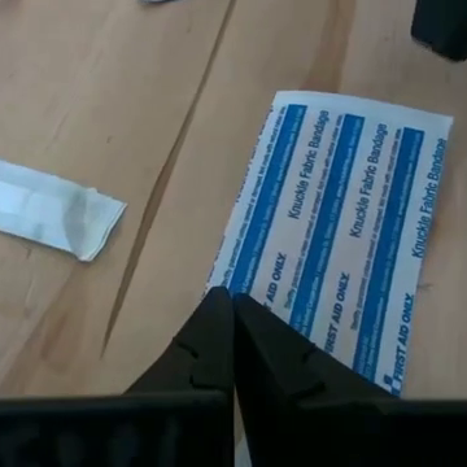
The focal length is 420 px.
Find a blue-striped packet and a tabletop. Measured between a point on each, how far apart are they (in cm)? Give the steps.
Blue-striped packet: pixel (340, 234), depth: about 11.9 cm
Tabletop: pixel (38, 323), depth: about 11.1 cm
Offset across the image: about 8.6 cm
Depth offset = 11.9 - 11.1 = 0.8 cm
Distance = sqrt(offset across the image^2 + depth offset^2) = sqrt(8.6^2 + 0.8^2) = 8.6 cm
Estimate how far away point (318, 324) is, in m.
0.110
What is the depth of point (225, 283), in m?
0.115
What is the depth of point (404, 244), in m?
0.118
